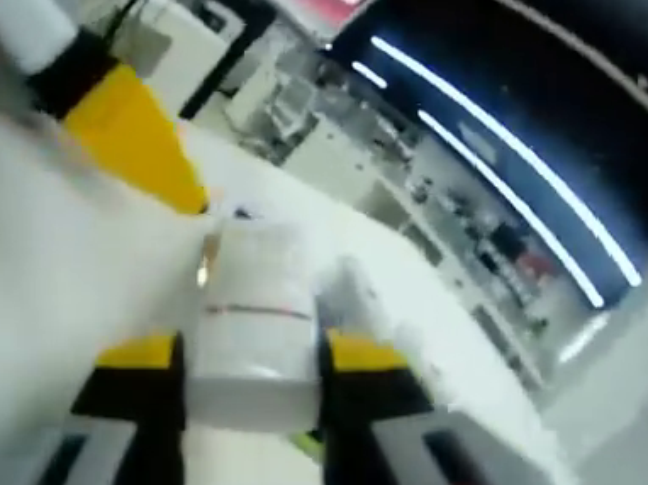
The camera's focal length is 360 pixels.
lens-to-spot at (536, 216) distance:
4.56 metres
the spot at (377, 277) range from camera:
0.48 metres
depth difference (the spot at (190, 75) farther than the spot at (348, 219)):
1.07 metres
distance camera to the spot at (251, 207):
0.32 metres
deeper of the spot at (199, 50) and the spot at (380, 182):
The spot at (380, 182)
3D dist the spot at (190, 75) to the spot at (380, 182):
1.64 metres
